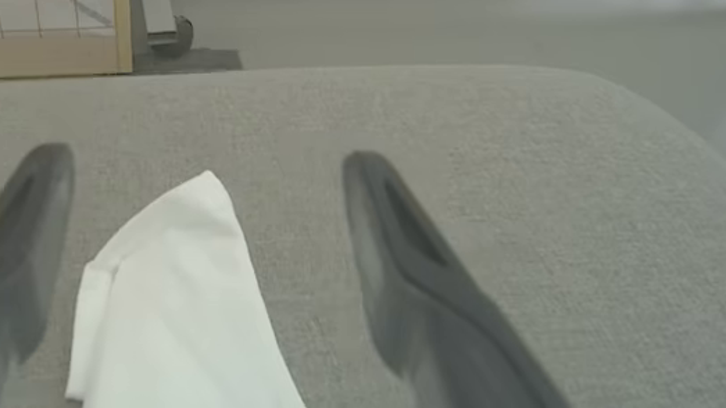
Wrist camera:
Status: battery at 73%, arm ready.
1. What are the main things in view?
Gripper fingers, white cloth, grey fabric surface
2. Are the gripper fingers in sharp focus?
No, the gripper fingers look a bit blurry.
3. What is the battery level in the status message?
73%
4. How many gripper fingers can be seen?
Two gripper fingers can be seen.
5. For this image, is the surface at <149, 267> less than 20 in away from the camera? Return JSON.
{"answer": true}
6. the depth at the surface at <618, 346>, in inches? Return JSON.
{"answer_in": 11.4}
7. Judging from the image, how far is the spot near <182, 383> from the surface at <192, 15>, in inches? Return JSON.
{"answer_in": 35.9}
